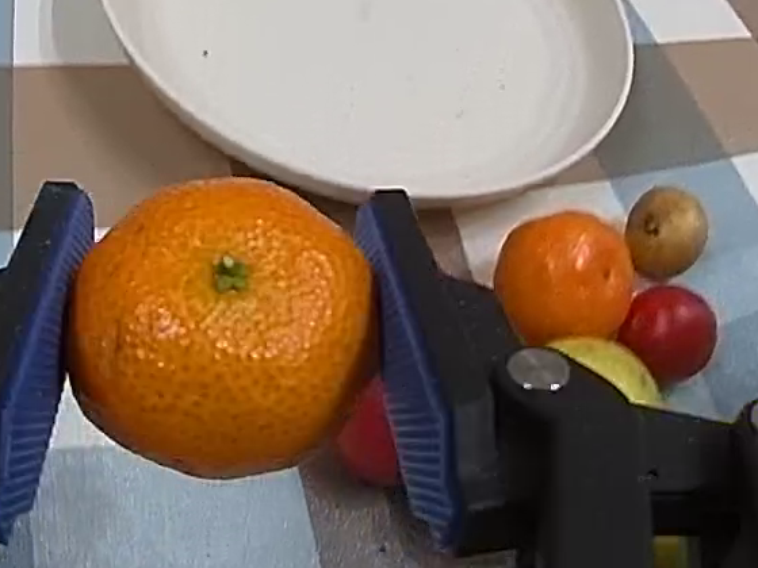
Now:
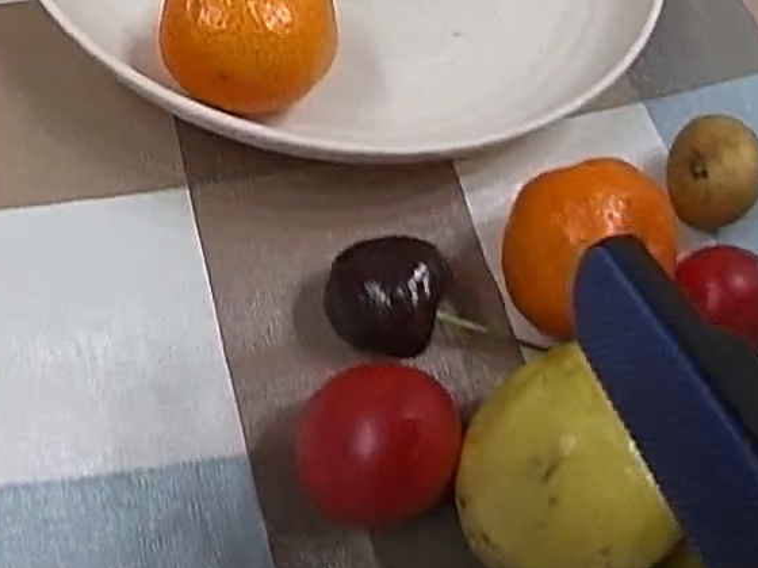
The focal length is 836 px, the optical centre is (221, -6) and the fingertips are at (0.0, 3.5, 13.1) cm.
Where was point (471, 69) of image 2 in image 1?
[470, 141]
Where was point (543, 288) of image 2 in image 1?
[526, 305]
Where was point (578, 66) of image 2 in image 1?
[556, 144]
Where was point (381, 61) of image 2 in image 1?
[397, 128]
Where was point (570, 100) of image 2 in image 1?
[548, 168]
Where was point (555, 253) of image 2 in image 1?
[538, 277]
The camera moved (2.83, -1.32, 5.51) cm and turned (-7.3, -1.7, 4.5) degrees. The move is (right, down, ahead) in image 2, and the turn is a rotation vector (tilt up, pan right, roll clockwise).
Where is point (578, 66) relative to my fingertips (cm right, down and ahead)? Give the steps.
In image 1: (556, 144)
Lens distortion: too large to triangulate
Estimated depth ≈ 24.3 cm
Right of the camera ≈ 11.1 cm
Down from the camera ≈ 2.3 cm
From the fingertips = (right, down, depth) - fingertips = (11.1, 2.3, 24.3) - (0.0, 3.5, 13.1) = (11.1, -1.2, 11.2) cm
Between the fingers? no
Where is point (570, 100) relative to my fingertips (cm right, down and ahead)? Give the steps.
In image 1: (548, 168)
Lens distortion: significant, but it mostly cancels in the depth
With the camera's turn undone = (548, 168) rotated by (7.3, 1.7, -4.5) degrees = (580, 34)
Shift in y = 34 - 100 = -66 px
Pixels from centre = 34 - (-6) = 40 px
Depth = (focal length × move down - pixels from centre × move ahead) / shift = (836 × (-1.32) - 40 × 5.51) / (-66) = (-1103.52 - 220.4) / (-66) = -1323.92 / (-66) = 20.1 cm
Right of the camera ≈ 9.0 cm
Down from the camera ≈ 2.7 cm
From the fingertips = (right, down, depth) - fingertips = (9.0, 2.7, 20.1) - (0.0, 3.5, 13.1) = (9.0, -0.8, 7.0) cm
Between the fingers? no
